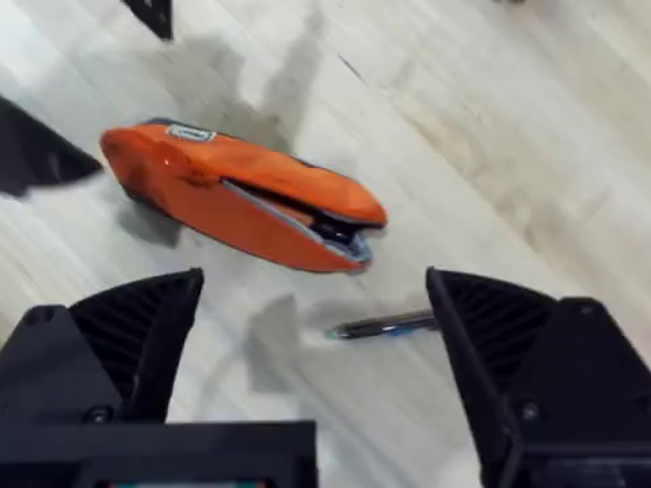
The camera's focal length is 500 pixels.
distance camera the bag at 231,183 0.347 m
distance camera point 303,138 0.449 m
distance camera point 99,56 0.450 m
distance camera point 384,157 0.449 m
